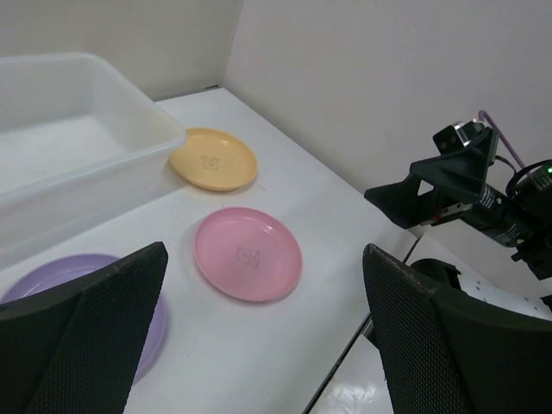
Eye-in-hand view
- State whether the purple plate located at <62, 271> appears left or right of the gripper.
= left
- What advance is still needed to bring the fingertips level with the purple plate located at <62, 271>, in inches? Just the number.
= 5.8
